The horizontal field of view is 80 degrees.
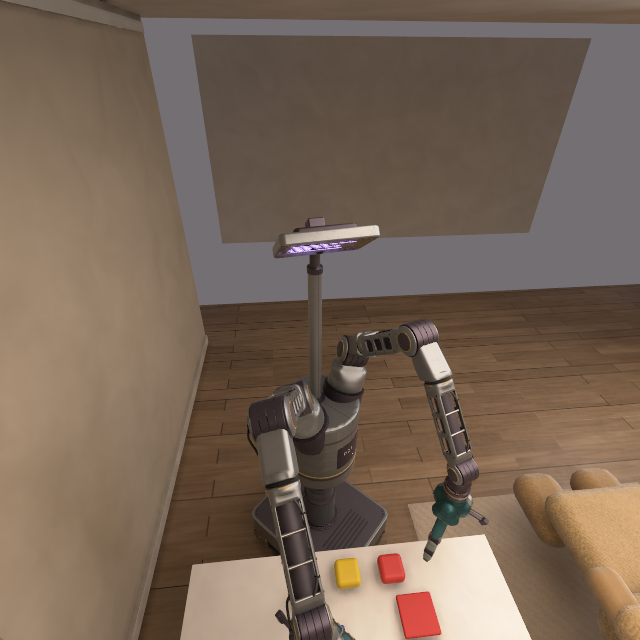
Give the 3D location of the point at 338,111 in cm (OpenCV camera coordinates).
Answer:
(25.7, -289.4, 529.4)

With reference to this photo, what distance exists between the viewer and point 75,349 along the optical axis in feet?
5.14

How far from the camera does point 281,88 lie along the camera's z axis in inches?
199.82

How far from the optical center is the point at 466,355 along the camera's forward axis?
3.84m

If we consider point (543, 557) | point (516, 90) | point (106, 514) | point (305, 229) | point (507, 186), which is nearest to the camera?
point (305, 229)

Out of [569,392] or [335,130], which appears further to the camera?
[335,130]

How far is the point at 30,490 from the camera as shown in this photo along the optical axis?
1.26 metres

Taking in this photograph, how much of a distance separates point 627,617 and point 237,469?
2202mm

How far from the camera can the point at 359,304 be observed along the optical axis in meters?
4.64

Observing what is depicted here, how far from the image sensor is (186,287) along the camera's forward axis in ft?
11.04

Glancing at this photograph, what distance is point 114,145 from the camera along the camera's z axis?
2.04 m

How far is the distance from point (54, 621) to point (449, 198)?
6.43 metres

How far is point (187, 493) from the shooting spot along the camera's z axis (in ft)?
8.53

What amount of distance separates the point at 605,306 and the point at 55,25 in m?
5.57

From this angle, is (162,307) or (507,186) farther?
(507,186)

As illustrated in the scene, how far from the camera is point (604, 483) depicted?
2.17 meters

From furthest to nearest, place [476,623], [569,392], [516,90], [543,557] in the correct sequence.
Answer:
[516,90]
[569,392]
[543,557]
[476,623]

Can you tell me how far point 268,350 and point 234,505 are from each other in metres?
1.65

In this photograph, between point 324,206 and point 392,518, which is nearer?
point 392,518

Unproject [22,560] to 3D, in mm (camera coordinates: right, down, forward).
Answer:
(-941, 761, 1207)

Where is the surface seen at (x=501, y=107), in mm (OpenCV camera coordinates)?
(2603, -3048, 5470)

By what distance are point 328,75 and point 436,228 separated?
285.5cm

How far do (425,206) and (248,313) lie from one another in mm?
3538
